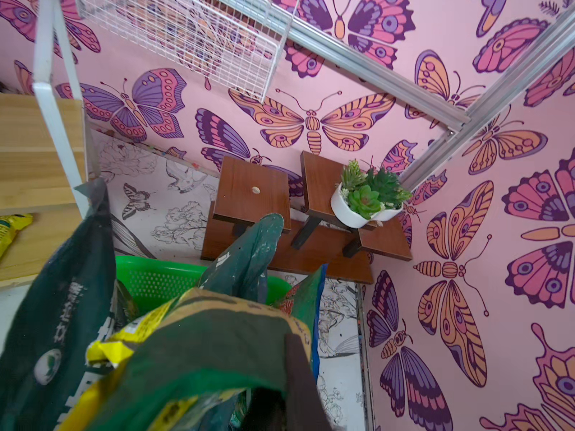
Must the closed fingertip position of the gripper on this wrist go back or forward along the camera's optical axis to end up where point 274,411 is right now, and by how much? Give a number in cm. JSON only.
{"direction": "back", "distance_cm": 3.4}

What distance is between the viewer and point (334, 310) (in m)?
0.604

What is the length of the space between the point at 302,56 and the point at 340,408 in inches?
26.25

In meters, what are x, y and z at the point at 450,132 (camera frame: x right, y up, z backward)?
(0.364, 0.173, -0.539)

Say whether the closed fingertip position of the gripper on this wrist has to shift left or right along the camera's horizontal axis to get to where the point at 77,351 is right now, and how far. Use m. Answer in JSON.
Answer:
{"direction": "left", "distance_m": 0.156}

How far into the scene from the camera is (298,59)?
1.626ft

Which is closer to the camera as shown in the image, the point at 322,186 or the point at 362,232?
the point at 322,186

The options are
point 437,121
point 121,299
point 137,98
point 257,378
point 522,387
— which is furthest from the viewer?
point 137,98

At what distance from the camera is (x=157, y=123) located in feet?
2.075

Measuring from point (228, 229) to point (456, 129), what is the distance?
55.7 cm

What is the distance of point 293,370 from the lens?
7.5 centimetres

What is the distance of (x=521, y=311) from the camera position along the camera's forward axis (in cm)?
36.1

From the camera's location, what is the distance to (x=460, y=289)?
453mm

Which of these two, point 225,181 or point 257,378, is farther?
point 225,181

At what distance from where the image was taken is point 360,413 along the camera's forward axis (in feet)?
1.632

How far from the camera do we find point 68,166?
256 millimetres

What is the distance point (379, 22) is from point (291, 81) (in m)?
0.191

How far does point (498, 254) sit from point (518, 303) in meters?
0.077

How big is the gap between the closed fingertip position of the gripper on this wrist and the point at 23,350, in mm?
162

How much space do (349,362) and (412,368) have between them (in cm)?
12.6

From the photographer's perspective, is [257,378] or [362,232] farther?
[362,232]

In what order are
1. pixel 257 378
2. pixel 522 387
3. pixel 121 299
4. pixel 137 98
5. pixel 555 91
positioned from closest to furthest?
pixel 257 378 → pixel 121 299 → pixel 522 387 → pixel 555 91 → pixel 137 98

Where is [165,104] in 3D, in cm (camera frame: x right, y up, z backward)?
(-30.4, 25.7, -59.5)

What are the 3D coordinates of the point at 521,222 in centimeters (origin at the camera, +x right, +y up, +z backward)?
(37.9, -1.1, -39.3)

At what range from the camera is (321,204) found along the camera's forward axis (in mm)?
442

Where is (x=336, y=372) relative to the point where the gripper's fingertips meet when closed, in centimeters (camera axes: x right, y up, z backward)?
(10.3, -26.3, -42.7)

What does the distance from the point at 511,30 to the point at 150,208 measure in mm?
780
